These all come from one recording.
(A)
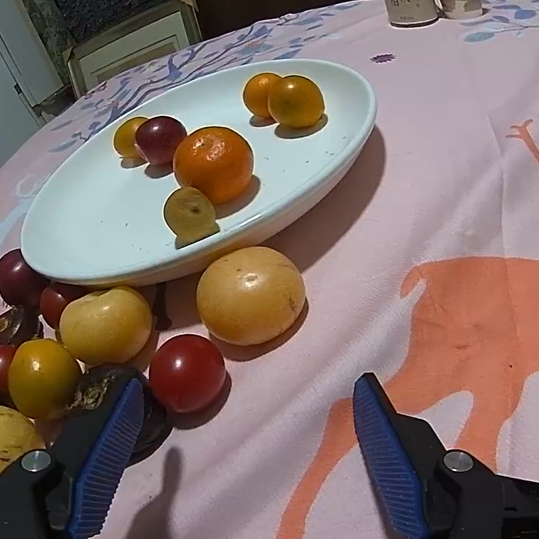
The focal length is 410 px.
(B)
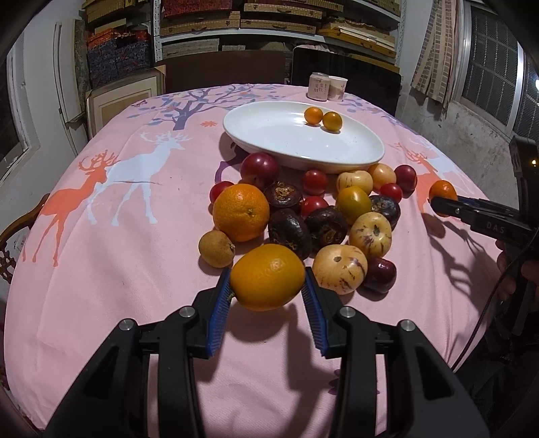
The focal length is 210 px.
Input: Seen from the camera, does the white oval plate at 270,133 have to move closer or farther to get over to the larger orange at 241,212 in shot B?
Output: closer
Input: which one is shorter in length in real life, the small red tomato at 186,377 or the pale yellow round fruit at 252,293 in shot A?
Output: the small red tomato
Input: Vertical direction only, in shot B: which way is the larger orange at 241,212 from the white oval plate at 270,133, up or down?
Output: down
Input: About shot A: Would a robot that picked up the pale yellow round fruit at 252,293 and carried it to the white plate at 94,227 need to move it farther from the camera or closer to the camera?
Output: farther
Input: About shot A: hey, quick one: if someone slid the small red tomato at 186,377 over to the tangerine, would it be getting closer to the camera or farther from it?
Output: farther
